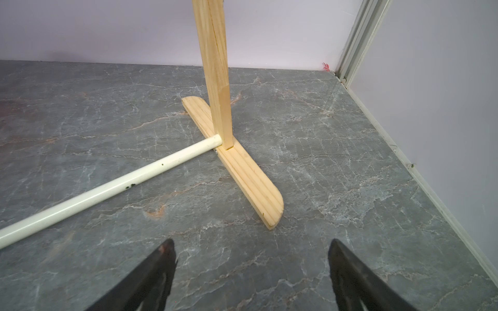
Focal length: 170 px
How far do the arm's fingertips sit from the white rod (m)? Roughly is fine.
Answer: Approx. 0.14 metres.
